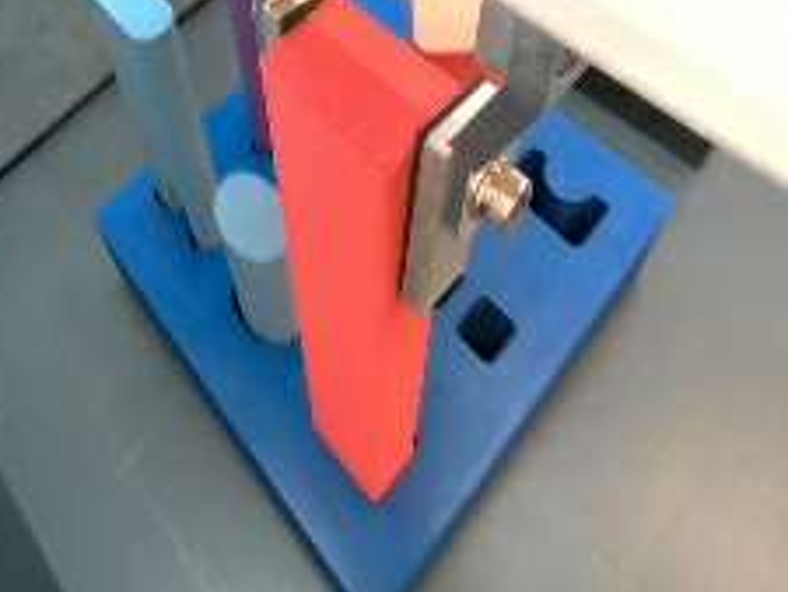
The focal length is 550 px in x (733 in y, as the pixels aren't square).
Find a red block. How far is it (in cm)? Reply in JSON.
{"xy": [348, 103], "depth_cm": 12.0}
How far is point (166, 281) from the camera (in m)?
0.293
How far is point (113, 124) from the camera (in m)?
0.418
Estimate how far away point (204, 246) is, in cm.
29.9
